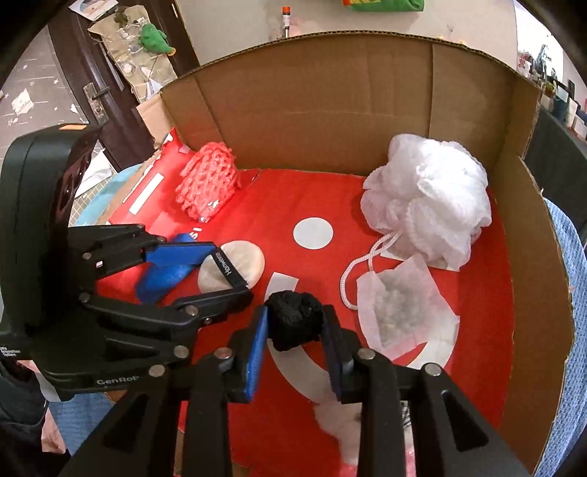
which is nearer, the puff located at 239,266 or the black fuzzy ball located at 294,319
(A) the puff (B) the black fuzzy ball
(B) the black fuzzy ball

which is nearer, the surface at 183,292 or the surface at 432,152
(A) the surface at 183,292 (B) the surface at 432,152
(B) the surface at 432,152

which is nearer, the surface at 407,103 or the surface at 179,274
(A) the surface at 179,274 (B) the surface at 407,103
(B) the surface at 407,103

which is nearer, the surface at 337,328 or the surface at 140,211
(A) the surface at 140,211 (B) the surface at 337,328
(B) the surface at 337,328

